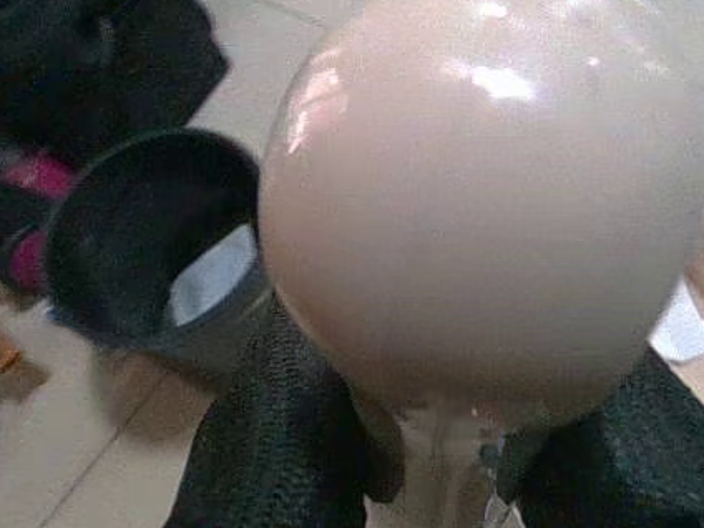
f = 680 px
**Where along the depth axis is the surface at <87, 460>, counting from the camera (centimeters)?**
In this image, the depth of the surface at <87, 460> is roughly 80.5 centimeters.

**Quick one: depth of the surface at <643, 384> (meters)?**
The distance between the lens and the surface at <643, 384> is 0.067 meters.

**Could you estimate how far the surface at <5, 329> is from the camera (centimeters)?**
From the lens, the surface at <5, 329> is about 89.8 centimeters away.

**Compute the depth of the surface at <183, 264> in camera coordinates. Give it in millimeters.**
From the lens, the surface at <183, 264> is about 833 millimeters away.

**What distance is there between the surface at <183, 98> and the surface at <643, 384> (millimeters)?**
The vector from the surface at <183, 98> to the surface at <643, 384> has a length of 969 millimeters.

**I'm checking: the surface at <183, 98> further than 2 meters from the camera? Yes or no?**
no

